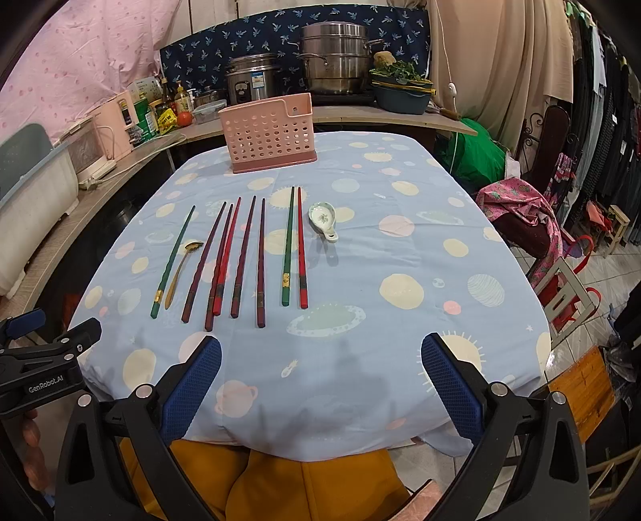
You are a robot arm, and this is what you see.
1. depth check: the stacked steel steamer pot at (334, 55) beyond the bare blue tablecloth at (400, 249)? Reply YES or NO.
YES
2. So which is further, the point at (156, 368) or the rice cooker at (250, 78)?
The rice cooker at (250, 78)
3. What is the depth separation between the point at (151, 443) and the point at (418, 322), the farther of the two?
18.6 centimetres
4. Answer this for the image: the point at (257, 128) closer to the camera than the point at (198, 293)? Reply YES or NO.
NO
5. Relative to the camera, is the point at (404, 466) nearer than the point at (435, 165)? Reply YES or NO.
NO
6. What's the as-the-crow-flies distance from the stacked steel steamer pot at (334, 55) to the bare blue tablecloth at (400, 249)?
83.4 centimetres
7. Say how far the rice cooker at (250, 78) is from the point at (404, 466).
152.7 centimetres
